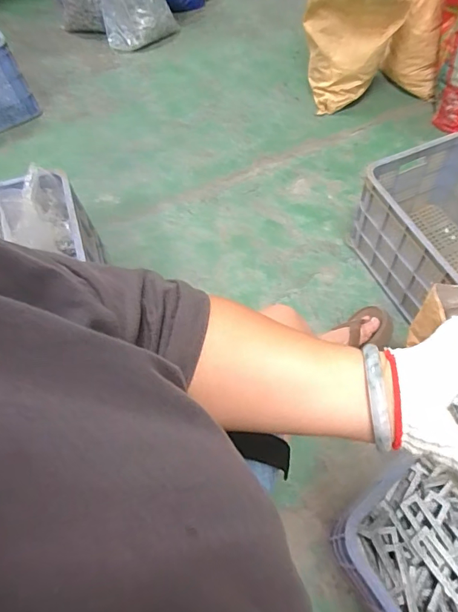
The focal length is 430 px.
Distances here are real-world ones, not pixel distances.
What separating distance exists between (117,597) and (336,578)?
0.877 meters

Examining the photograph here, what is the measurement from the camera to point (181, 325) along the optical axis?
0.977 feet

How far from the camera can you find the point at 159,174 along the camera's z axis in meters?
1.473

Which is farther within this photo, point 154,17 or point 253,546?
point 154,17

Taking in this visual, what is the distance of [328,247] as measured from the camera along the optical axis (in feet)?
4.026

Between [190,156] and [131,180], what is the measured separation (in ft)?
0.705

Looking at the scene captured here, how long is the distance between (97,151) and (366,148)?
0.953m

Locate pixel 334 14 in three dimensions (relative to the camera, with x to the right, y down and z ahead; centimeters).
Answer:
(33.9, -94.6, 123.1)

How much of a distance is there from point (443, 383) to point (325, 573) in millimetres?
774

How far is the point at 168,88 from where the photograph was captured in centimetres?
162.8

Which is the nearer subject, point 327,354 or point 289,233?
point 327,354

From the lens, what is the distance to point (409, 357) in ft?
0.936

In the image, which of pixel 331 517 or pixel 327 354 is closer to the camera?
pixel 327 354

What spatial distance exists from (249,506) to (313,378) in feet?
0.341

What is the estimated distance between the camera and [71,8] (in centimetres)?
178.0

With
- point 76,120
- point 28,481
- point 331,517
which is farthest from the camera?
point 76,120

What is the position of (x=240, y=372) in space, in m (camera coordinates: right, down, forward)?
(0.010, 0.040, 0.292)

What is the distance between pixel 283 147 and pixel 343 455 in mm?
1000

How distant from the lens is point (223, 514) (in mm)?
195

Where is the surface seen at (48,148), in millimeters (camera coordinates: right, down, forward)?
(-622, -567, 1536)

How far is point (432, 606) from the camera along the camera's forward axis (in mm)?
815

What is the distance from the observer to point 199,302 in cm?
31.0

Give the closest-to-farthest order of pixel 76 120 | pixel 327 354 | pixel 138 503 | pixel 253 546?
1. pixel 138 503
2. pixel 253 546
3. pixel 327 354
4. pixel 76 120
